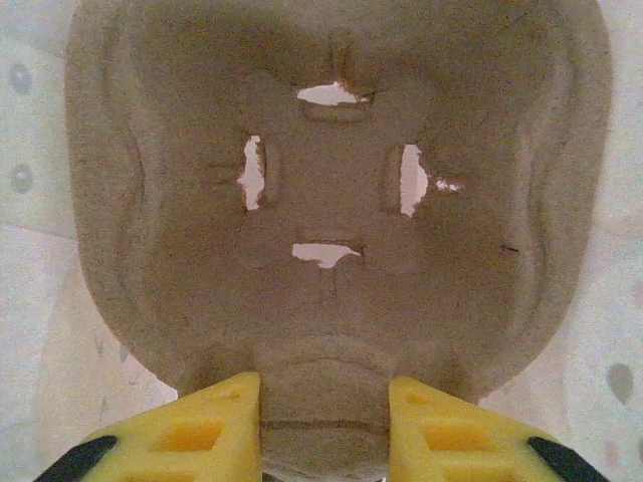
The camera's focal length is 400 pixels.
[request] distance the surface at (x=593, y=138) and the surface at (x=348, y=114)
Answer in inches. Return JSON.
[reply] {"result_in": 2.5}
[request] I want to know how far the brown pulp cup carrier near (x=332, y=131) is from the camera. Answer in inches. Return JSON.
[reply] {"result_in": 4.7}
[request] Estimate depth: the surface at (x=136, y=236). Answer in inches. Return JSON.
[reply] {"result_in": 3.2}
[request] Is the surface at (x=71, y=282) nearer to the point the photo was taken from than the surface at (x=593, y=138)? Return JSON.
[reply] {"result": false}
[request] camera distance: the surface at (x=487, y=342) less than the surface at (x=348, y=114)? Return JSON.
[reply] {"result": true}
[request] What's farther from the viewpoint: the surface at (x=251, y=364) or the surface at (x=49, y=367)? Return JSON.
[reply] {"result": "surface at (x=49, y=367)"}
